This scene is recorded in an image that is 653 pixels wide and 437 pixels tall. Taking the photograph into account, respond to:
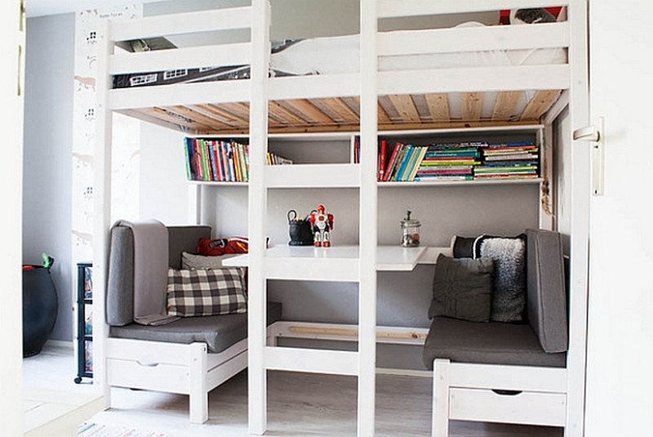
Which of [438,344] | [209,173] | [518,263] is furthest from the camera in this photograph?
[209,173]

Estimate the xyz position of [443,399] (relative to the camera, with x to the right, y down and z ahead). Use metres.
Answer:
(0.46, 0.71, 2.12)

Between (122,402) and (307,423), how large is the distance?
3.13 ft

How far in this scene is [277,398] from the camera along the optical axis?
279 cm

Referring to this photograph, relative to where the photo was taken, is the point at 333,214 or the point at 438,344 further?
the point at 333,214

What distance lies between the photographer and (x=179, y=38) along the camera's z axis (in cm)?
364

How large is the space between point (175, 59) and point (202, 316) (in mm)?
1258

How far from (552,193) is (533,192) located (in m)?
0.13

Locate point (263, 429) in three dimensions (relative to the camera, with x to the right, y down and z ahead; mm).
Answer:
(-268, 891, 2271)

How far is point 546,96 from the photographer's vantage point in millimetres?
2457

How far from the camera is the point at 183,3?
369 cm

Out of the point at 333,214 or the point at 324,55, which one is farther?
the point at 333,214

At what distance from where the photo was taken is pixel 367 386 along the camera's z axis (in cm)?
214

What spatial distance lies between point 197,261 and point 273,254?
37.4 inches

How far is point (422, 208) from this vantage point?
327cm

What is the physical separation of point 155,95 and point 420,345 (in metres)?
2.04

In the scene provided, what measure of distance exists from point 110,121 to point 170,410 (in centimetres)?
140

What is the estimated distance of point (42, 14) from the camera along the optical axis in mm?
3836

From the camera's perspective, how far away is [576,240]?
2.02m

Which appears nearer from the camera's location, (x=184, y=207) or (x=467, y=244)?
(x=467, y=244)

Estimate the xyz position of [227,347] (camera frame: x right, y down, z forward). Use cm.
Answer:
(-46, 60, 251)

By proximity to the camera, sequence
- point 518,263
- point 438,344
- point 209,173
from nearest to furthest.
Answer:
point 438,344 → point 518,263 → point 209,173

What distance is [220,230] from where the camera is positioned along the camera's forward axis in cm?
363
